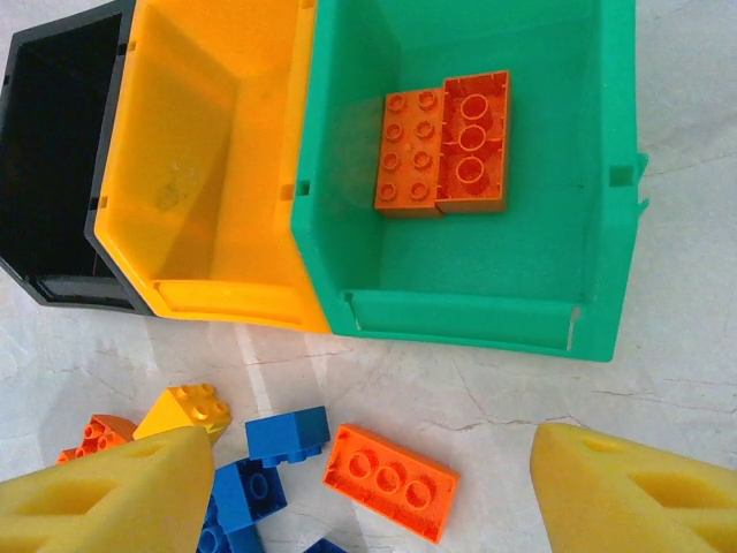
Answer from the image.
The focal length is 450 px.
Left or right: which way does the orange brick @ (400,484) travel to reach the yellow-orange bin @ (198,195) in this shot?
Left.
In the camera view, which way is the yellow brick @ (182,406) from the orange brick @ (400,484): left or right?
Left.
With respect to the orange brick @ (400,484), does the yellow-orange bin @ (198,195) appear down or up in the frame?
Up.
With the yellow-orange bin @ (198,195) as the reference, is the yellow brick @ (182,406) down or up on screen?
Down.
